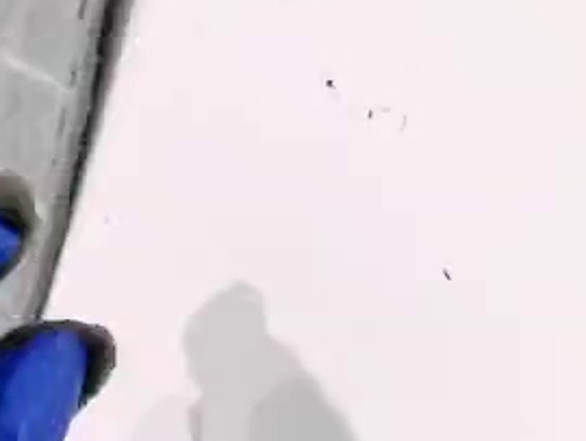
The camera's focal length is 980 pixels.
Please compare pixel x=357, y=46 and pixel x=40, y=300 and say which is nearer to the camera. Answer in a sentence.

That would be pixel x=357, y=46.

What's the distance to pixel x=33, y=59 from the camera position? Tell me briefly.

About 0.221 m from the camera.

I'd like the distance from the camera to pixel x=404, y=346. Tell me briefly.

Somewhere near 0.127 m.

please estimate depth for pixel x=472, y=46
Tell me briefly.

0.126 m from the camera.

Order pixel x=374, y=22 and pixel x=142, y=294 by distance to the camera: which is closest? Answer in a sentence.

Pixel x=374, y=22 is nearer.

